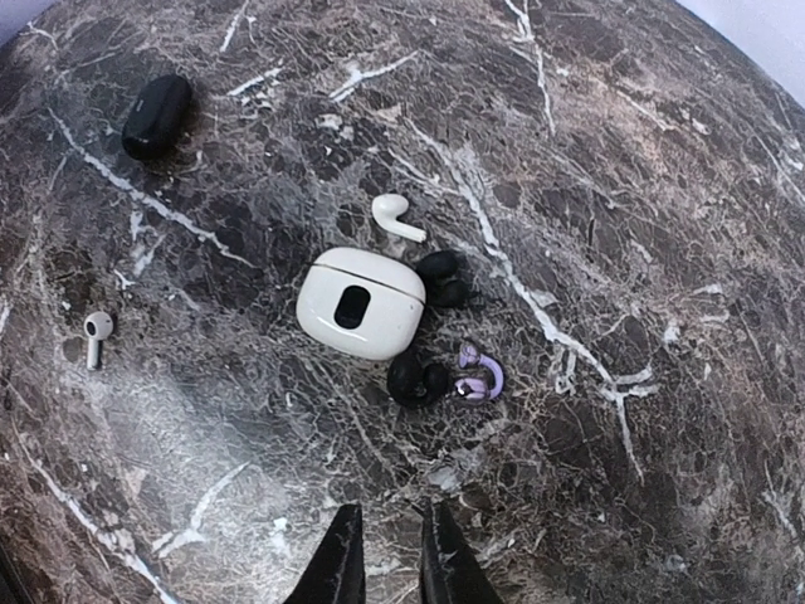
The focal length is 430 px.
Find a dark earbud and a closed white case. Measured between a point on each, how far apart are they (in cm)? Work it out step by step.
Dark earbud: at (415, 379), depth ≈ 17.9 cm
Closed white case: at (361, 303), depth ≈ 17.7 cm
Gap in the image plane ≈ 3.9 cm
Depth gap = 17.9 - 17.7 = 0.2 cm
Distance = sqrt(gap in the image plane^2 + depth gap^2) = sqrt(3.9^2 + 0.2^2) = 3.9 cm
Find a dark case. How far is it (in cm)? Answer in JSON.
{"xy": [159, 116], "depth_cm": 22.1}
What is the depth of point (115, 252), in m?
0.22
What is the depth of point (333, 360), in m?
0.19
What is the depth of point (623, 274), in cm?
20.3
